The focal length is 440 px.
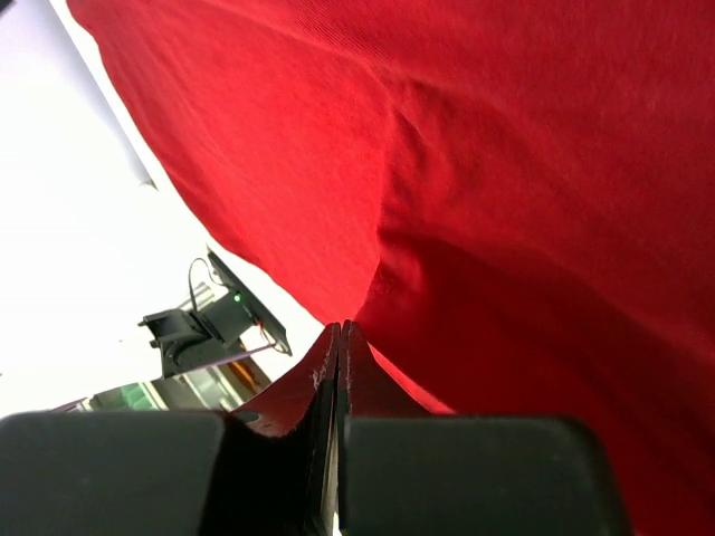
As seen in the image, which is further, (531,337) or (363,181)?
(363,181)

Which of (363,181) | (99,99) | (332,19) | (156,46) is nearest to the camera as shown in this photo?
(332,19)

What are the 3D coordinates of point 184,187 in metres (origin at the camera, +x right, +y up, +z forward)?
(-0.173, 0.083, 0.435)

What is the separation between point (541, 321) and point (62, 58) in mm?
659

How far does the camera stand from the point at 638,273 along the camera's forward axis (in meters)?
0.110

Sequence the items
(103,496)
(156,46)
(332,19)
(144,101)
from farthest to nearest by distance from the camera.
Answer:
(144,101) → (156,46) → (332,19) → (103,496)

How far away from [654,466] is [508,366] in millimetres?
50

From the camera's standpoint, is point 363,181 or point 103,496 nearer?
point 103,496

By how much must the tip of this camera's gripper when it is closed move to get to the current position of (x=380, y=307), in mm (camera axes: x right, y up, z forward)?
(13, 5, 28)

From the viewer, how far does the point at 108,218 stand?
2.434 feet

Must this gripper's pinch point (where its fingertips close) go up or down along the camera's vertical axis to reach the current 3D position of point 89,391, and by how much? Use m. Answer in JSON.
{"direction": "down", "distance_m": 0.125}

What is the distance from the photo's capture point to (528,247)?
0.134 meters

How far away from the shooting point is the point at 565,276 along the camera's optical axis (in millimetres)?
129

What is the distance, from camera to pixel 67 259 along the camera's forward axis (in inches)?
28.89

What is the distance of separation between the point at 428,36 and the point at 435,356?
103 mm

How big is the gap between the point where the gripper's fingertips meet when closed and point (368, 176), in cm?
7.4

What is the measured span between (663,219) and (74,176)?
759mm

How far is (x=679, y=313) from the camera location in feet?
0.355

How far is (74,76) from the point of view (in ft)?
1.877

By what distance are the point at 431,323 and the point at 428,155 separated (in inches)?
2.41

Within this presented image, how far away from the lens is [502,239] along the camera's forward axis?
0.461 feet

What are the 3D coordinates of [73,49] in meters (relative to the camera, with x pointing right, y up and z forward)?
(-0.362, 0.280, 0.552)

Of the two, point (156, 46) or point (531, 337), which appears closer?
point (531, 337)

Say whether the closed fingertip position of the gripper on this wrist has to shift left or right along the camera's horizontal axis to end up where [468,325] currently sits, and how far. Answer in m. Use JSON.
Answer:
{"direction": "right", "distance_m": 0.045}

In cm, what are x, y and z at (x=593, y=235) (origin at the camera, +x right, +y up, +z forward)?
(6.1, 0.9, 11.3)

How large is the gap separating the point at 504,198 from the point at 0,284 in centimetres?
81.5

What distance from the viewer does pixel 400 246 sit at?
0.572 ft
